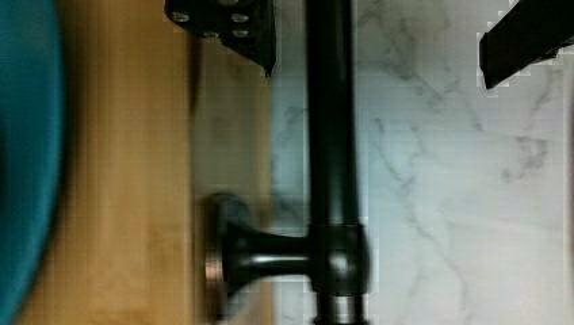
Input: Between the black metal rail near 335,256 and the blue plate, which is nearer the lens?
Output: Should be the blue plate.
